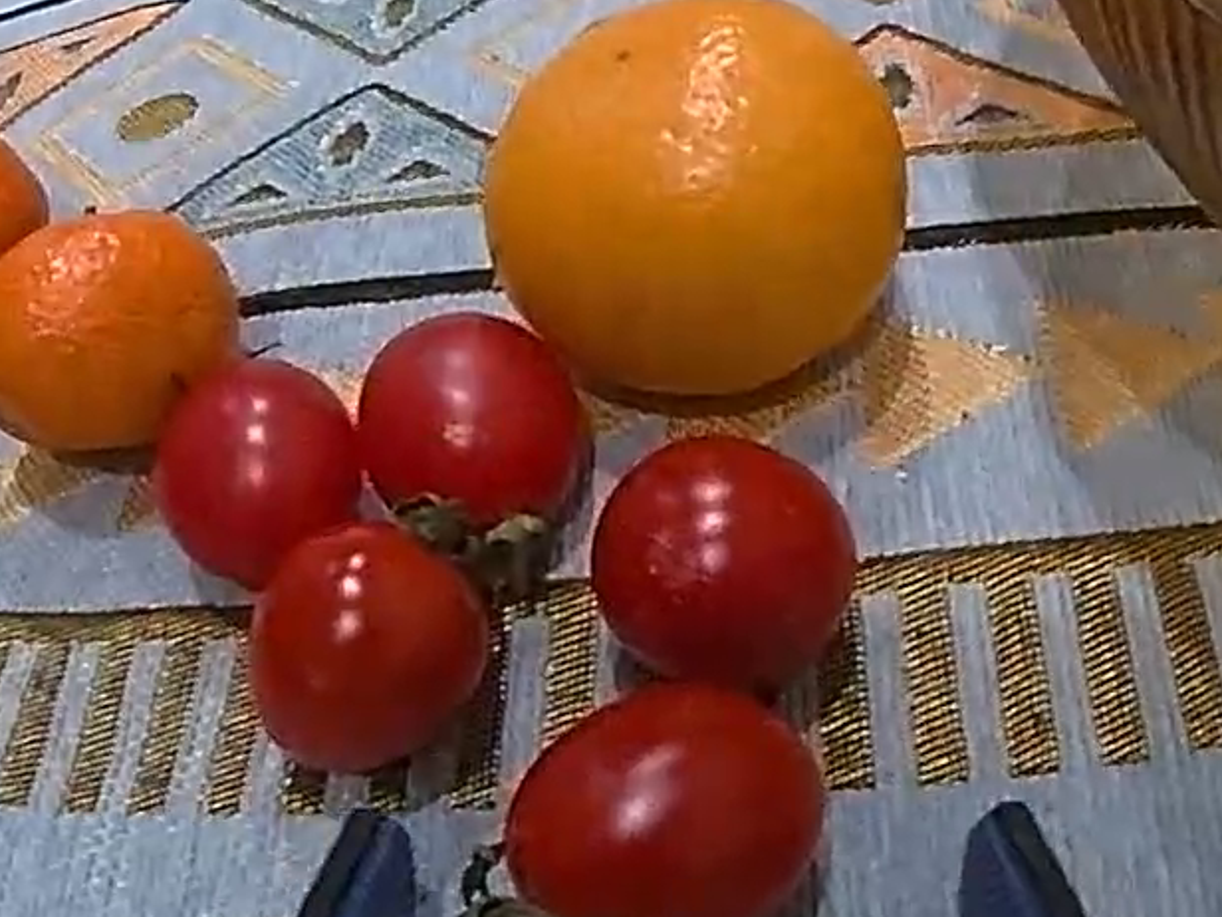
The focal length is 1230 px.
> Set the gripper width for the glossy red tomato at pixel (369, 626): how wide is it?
25 millimeters
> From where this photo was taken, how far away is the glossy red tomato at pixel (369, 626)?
127 millimeters
